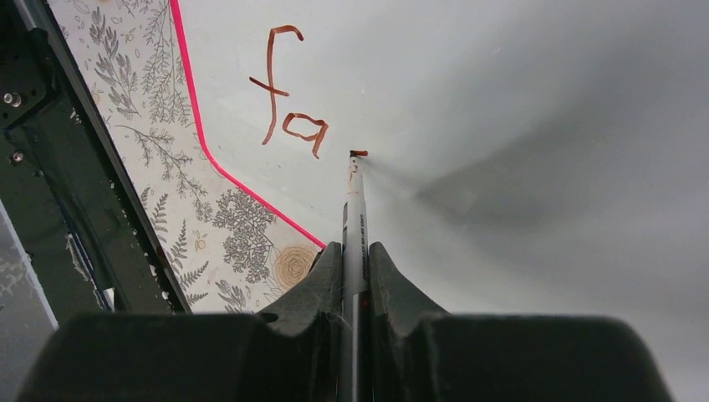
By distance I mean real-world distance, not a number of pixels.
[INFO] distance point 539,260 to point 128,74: 0.369 m.
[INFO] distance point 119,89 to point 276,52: 0.244 m.
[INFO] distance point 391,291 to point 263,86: 0.144 m.
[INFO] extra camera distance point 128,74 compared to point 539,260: 0.130 m.
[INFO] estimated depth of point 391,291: 0.091 m.
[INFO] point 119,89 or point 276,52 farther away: Point 119,89.
